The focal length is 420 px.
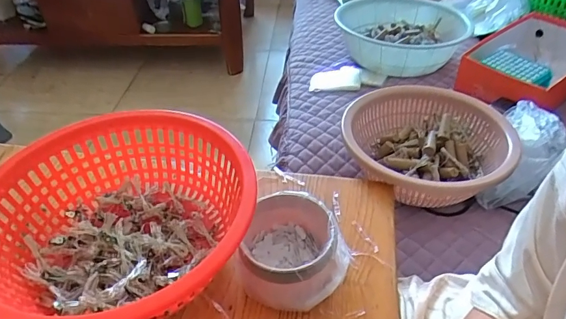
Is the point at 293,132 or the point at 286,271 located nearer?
the point at 286,271

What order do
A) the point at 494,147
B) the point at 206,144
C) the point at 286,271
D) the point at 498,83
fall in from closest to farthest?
the point at 286,271
the point at 206,144
the point at 494,147
the point at 498,83

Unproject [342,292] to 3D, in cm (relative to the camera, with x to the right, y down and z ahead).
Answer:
(7.3, 16.3, 51.9)

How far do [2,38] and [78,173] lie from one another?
1692 mm

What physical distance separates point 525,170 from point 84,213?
0.679 metres

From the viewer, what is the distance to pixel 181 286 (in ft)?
1.322

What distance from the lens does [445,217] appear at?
0.720 metres

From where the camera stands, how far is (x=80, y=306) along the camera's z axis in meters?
0.451

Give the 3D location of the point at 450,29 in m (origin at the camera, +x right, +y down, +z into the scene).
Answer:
(0.426, -0.330, 1.075)

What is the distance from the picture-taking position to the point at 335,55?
1085 mm

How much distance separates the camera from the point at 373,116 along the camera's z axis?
81.0cm

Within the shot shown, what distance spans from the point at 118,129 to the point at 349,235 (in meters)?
0.358

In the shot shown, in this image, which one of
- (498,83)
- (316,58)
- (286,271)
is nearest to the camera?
(286,271)

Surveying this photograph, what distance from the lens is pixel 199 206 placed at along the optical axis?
607mm

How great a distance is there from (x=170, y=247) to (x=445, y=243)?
42.4 centimetres

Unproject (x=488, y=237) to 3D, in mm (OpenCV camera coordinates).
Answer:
(319, 121, 656)

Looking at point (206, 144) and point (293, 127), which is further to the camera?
point (293, 127)

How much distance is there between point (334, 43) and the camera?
112.8 cm

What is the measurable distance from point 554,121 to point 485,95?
0.517 ft

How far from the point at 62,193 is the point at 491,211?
671 mm

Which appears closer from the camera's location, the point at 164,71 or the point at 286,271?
the point at 286,271

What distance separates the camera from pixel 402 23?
1.078 m

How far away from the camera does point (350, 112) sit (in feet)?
2.433
